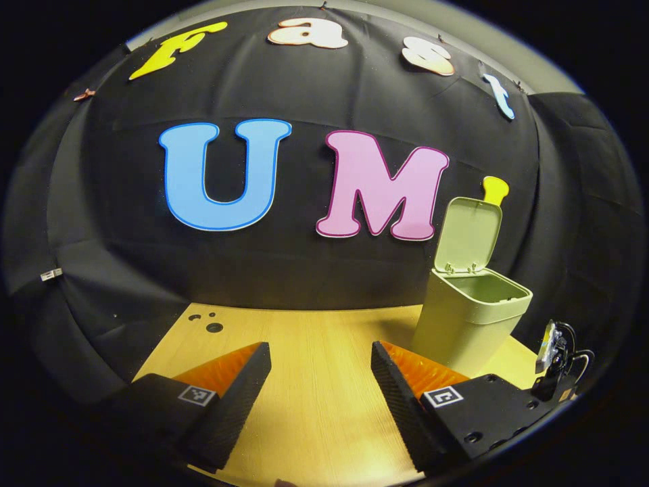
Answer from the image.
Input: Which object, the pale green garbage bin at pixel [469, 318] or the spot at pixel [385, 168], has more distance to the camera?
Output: The spot at pixel [385, 168]
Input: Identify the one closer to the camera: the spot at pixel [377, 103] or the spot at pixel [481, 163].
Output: The spot at pixel [377, 103]
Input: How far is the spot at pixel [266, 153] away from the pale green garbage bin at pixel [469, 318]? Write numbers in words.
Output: Fifty-six centimetres
